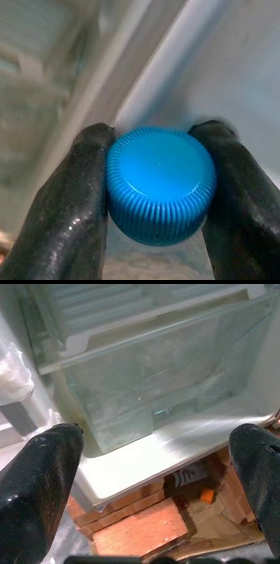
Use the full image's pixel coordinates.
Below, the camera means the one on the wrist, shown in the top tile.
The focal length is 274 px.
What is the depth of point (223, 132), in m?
0.080
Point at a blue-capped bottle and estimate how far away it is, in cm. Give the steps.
Location: (161, 181)
Edges: (161, 127), (161, 246)
Apparent span = 246 - 127 = 119 px
True span: about 3.1 cm
Depth = focal length * true span / apparent span = 274 * 3.1 / 119 = 7.1 cm
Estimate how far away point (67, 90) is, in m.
0.341
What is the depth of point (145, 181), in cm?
6.7
